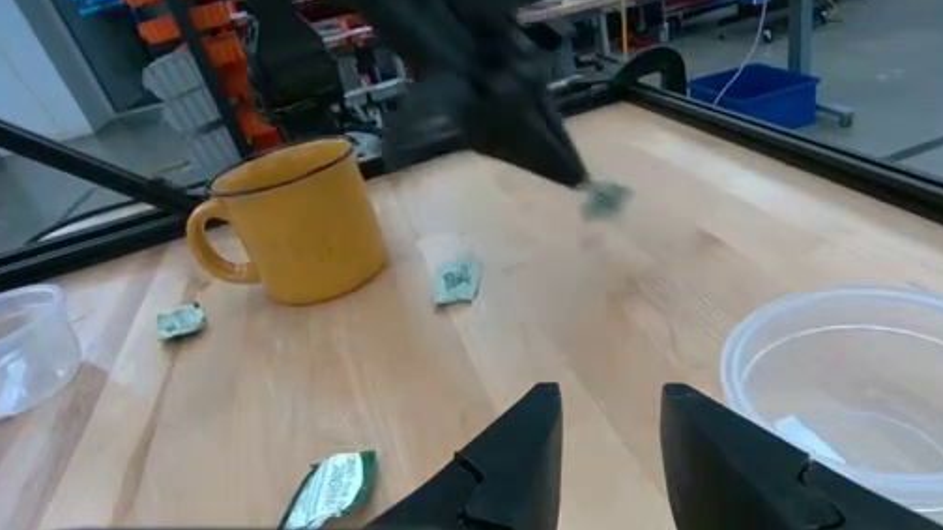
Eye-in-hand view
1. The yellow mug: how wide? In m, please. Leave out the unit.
0.140
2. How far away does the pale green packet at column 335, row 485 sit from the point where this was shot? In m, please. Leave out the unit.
0.282
